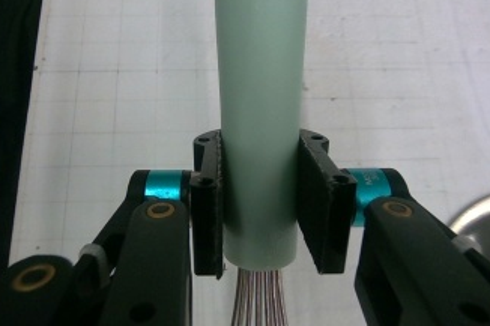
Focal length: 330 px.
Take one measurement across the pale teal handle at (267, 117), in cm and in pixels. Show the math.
Real size ≈ 2.0 cm
Edges: (221, 117), (298, 117)
Apparent size = 298 - 221 = 77 px
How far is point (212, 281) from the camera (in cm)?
17.0
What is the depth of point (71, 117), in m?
0.191
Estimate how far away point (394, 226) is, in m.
0.062
